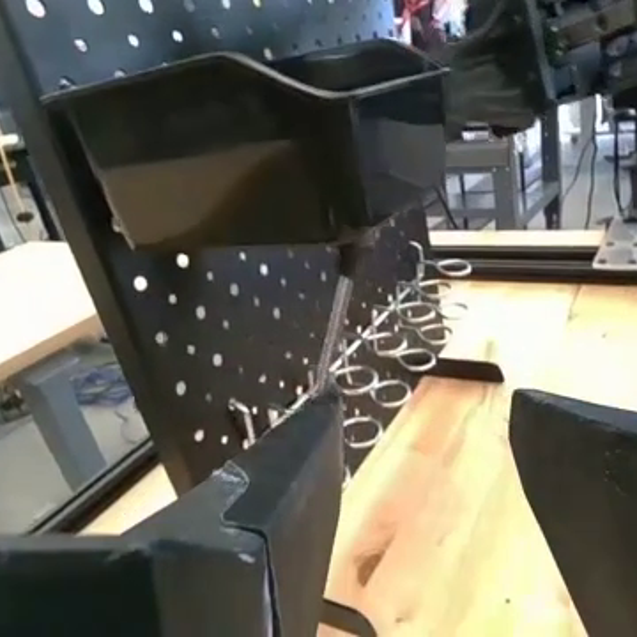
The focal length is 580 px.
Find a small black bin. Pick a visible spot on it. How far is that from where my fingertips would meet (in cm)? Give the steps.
Where the fingertips would meet: pixel (433, 424), depth ≈ 11.0 cm
Small black bin: pixel (252, 153), depth ≈ 15.3 cm
Forward = object depth - fingertip depth = 15.3 - 11.0 = 4.3 cm
Right of the fingertips ≈ -4.4 cm
Down from the fingertips ≈ -6.5 cm
Straight-line distance = √(forward² + right² + down²) = √(4.3² + (-4.4)² + (-6.5)²) = 8.9 cm
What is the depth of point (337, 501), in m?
0.10
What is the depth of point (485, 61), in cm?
26.5
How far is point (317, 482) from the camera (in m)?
0.08
